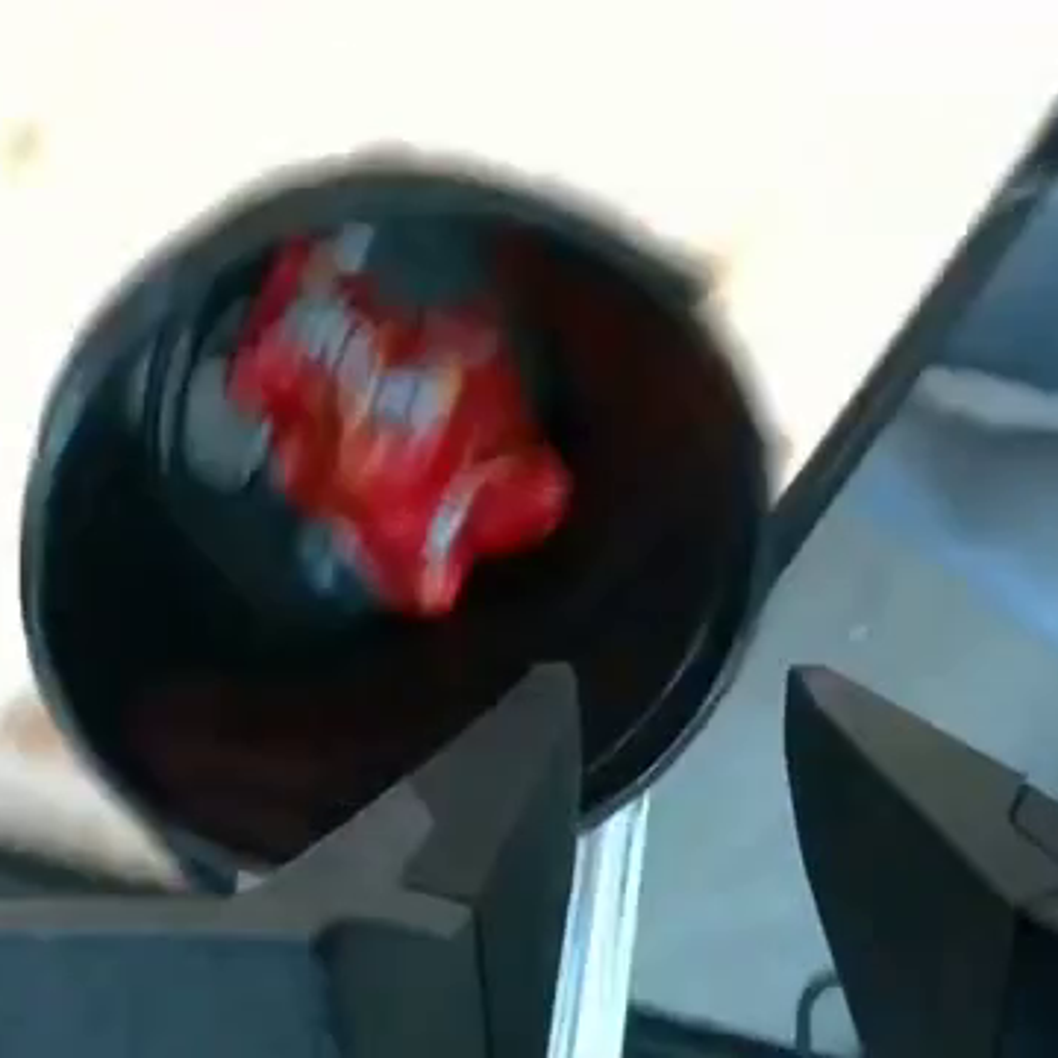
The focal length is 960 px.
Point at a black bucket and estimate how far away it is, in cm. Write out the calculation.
Location: (183, 706)
Endpoints: (25, 551), (763, 461)
Size in the image = √((763 − 25)² + (551 − 461)²) = 743 px
Physical size ≈ 13.9 cm
Distance from the camera = focal length × physical size ÷ size in the image = 960 × 13.9 ÷ 743 = 18.0 cm
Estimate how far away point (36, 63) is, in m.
0.223
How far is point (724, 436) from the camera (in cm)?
20.4
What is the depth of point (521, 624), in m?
0.263
